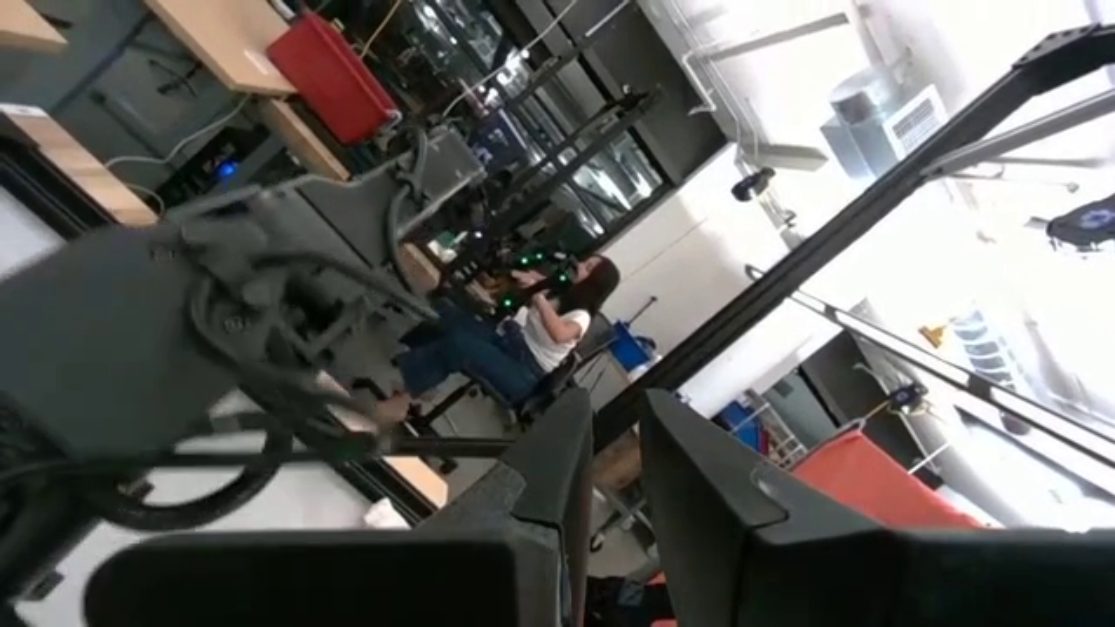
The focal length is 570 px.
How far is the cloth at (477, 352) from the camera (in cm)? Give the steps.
Physical size ~ 53.5 cm
Edge pixels: (414, 348), (532, 356)
Size in pixels = sqrt((532 - 414)**2 + (356 - 348)**2) = 118 px
Depth = focal length * physical size / size in pixels = 570 * 53.5 / 118 = 258.4 cm
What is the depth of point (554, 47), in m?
4.579
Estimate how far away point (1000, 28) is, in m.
2.425
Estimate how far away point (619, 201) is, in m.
5.000
